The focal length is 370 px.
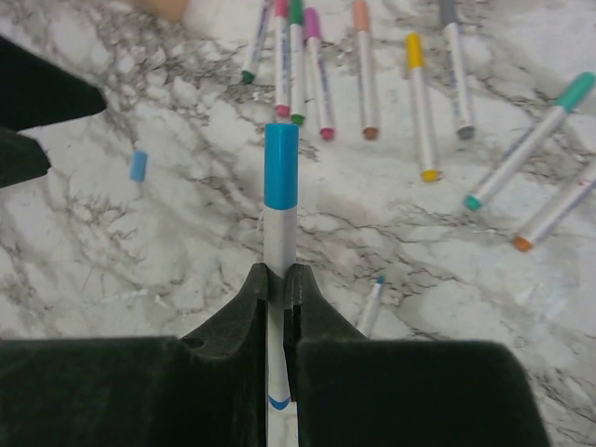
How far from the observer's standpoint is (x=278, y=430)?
31.7 centimetres

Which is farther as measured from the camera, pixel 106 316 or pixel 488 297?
pixel 106 316

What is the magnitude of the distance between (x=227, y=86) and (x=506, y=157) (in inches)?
10.15

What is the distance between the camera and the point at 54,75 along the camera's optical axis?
0.190 m

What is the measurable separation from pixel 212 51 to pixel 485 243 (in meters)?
0.312

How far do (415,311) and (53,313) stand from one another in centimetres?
39.2

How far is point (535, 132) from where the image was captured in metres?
0.264

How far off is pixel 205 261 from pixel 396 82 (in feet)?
0.776

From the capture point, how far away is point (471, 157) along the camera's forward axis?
0.285 m

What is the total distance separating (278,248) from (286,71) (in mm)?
245

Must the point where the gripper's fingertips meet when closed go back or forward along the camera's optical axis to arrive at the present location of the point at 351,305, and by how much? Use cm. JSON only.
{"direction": "forward", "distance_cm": 15.6}

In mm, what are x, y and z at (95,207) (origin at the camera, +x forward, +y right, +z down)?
(404, -227, -20)

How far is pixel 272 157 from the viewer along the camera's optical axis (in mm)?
130

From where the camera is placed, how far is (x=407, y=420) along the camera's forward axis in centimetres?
3.0

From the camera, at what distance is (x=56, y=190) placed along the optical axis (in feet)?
1.398

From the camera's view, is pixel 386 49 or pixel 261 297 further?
pixel 386 49

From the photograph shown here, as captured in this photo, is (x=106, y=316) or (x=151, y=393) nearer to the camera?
(x=151, y=393)

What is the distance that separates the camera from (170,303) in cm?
36.3

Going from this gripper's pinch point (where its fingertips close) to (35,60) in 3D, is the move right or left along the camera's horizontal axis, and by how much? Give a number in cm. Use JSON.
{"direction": "left", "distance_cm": 12.8}

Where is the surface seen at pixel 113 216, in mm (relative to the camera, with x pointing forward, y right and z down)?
(395, -202, -9)

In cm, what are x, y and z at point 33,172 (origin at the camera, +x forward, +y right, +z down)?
(13.5, -9.9, -2.0)

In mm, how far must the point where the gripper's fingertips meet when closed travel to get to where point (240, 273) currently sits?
199

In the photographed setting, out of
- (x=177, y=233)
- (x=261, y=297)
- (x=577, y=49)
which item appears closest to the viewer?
(x=261, y=297)

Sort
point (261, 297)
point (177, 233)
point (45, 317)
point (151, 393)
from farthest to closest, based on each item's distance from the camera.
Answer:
1. point (45, 317)
2. point (177, 233)
3. point (261, 297)
4. point (151, 393)

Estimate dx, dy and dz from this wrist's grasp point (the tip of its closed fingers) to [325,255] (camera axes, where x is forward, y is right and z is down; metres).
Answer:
(0.167, 0.029, 0.008)

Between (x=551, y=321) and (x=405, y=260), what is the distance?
4.31 inches

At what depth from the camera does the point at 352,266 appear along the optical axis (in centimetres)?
30.8
